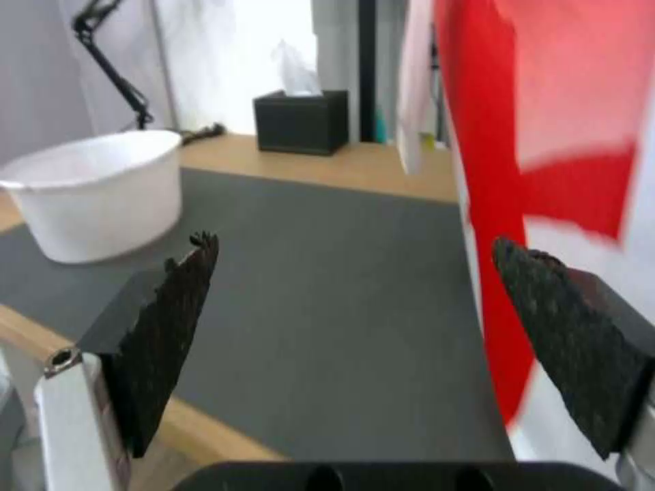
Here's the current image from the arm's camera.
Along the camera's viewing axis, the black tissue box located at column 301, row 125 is 76.0 cm out.
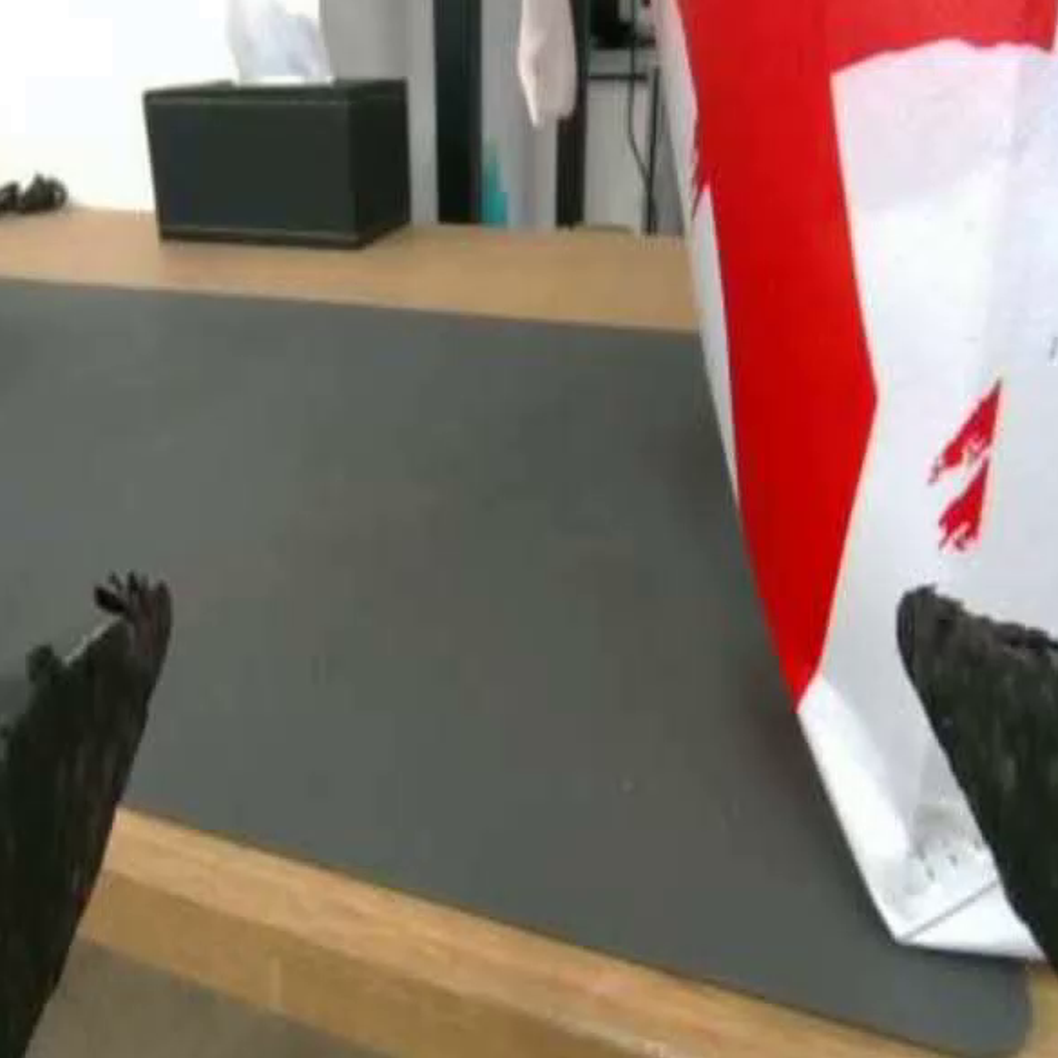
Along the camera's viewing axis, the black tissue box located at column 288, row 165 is 73.7 cm out.
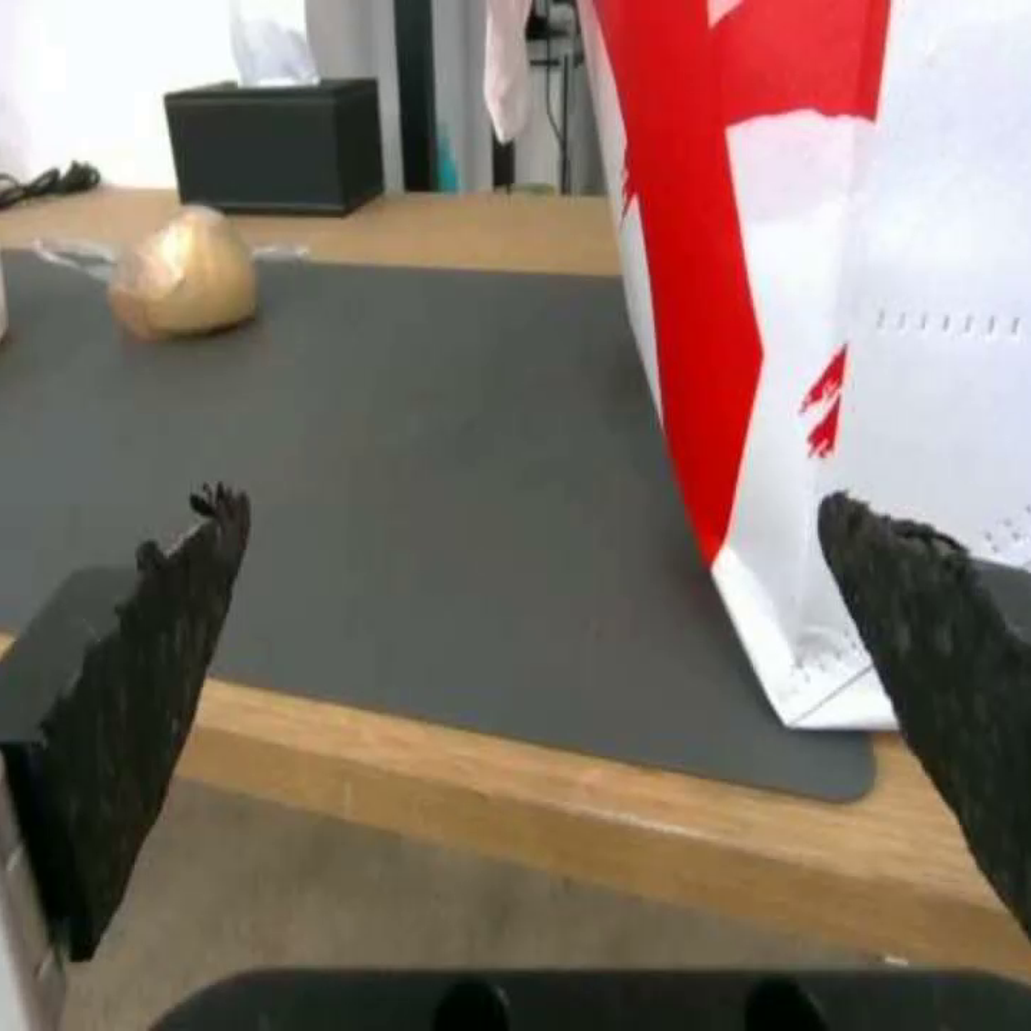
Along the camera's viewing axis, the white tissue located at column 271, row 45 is 74.4 cm out.
